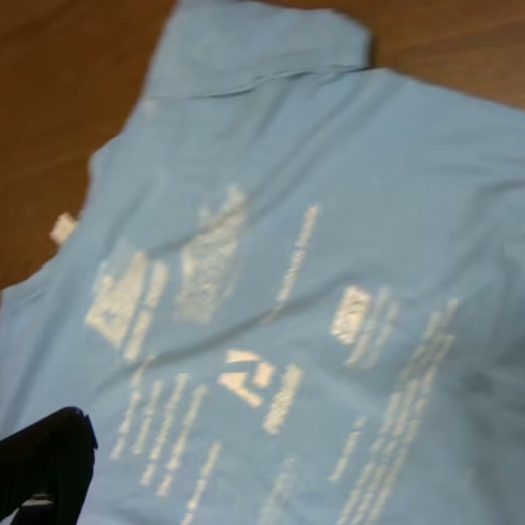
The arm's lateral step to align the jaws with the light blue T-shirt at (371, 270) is thirty-nine millimetres to the right.
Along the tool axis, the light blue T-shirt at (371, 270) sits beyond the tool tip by two hundred thirty-two millimetres.
